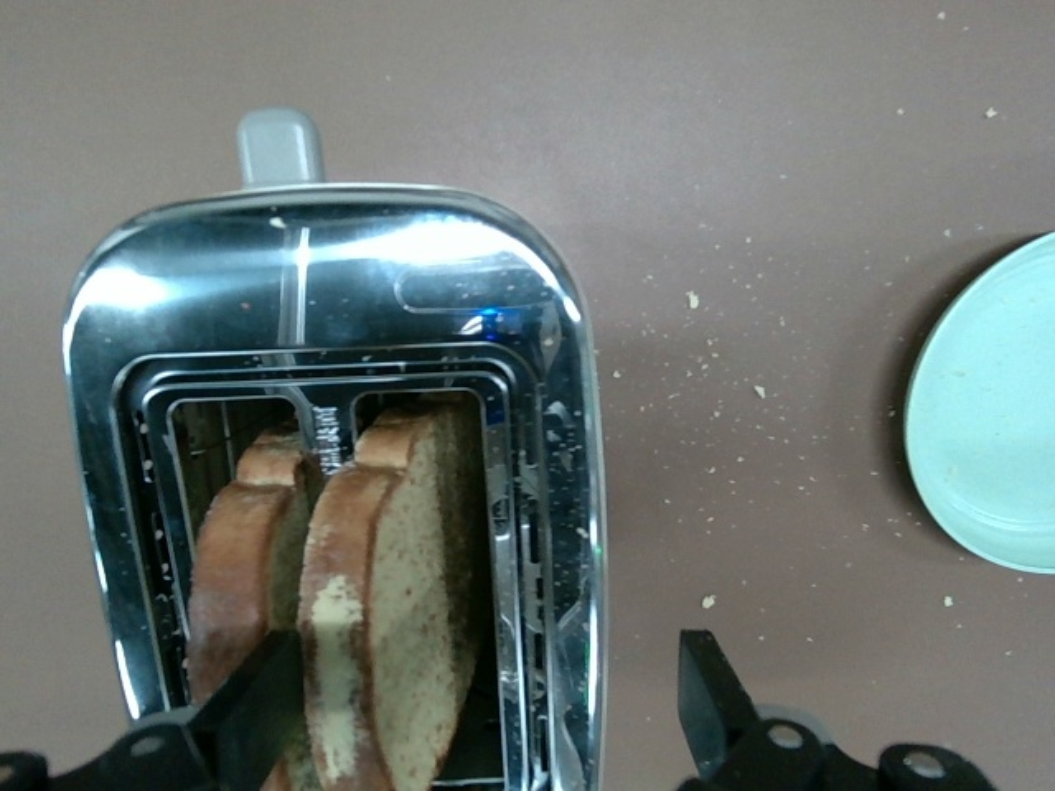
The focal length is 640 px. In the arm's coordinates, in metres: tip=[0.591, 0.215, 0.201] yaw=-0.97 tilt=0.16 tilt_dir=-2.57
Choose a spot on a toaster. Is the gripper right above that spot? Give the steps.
Toaster: at (305, 300)
Where the gripper would land: (498, 590)
Offset right in the picture ≈ -0.047 m
Offset up in the picture ≈ 0.087 m
Picture right, in the arm's axes = (cos(yaw), sin(yaw)) = (cos(-0.97), sin(-0.97)) = (0.565, -0.825)
Picture up, in the arm's axes = (-sin(yaw), cos(yaw)) = (0.825, 0.565)
Move = offset right × picture right + offset up × picture up = -0.047 × (0.565, -0.825) + 0.087 × (0.825, 0.565) = (0.045, 0.088) m
Target = tip + move = (0.591, 0.215) + (0.045, 0.088) = (0.636, 0.303) m
Distance to move = √(0.045² + 0.088²) = 0.099 m
Lined up (within 0.02 m)? 0.099 ≥ 0.02, so no
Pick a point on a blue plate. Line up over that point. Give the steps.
Blue plate: at (979, 411)
Where the gripper would land: (498, 590)
Offset right in the picture ≈ 0.267 m
Offset up in the picture ≈ 0.000 m
Picture right, in the arm's axes = (cos(yaw), sin(yaw)) = (cos(-0.97), sin(-0.97)) = (0.565, -0.825)
Picture up, in the arm's axes = (-sin(yaw), cos(yaw)) = (0.825, 0.565)
Move = offset right × picture right + offset up × picture up = 0.267 × (0.565, -0.825) + 0.000 × (0.825, 0.565) = (0.151, -0.220) m
Target = tip + move = (0.591, 0.215) + (0.151, -0.220) = (0.742, -0.005) m
Distance to move = √(0.151² + (-0.220)²) = 0.267 m
Lined up to begin with (within 0.02 m)? 0.267 ≥ 0.02, so no
